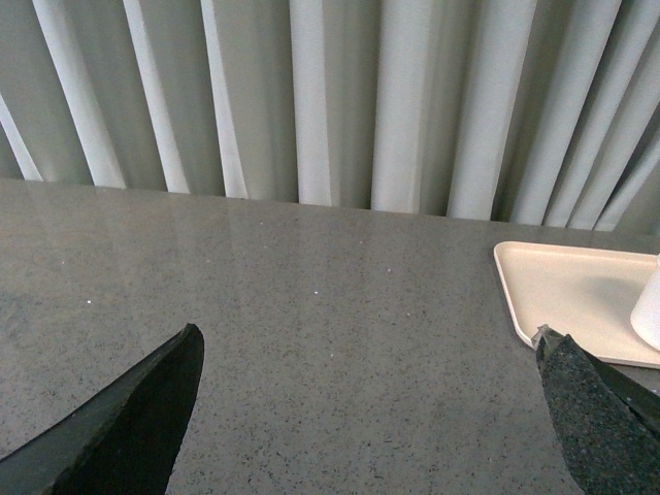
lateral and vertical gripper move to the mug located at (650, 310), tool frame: 31 centimetres to the right / 18 centimetres down.
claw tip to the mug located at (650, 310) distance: 44 centimetres.
